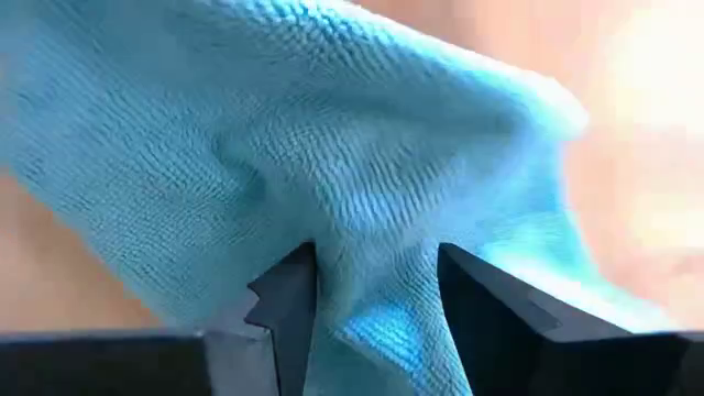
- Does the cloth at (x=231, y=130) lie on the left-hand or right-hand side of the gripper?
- left
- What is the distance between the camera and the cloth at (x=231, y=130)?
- 10.6 centimetres
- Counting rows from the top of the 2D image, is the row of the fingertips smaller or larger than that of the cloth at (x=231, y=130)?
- larger
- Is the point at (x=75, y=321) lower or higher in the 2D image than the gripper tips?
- lower
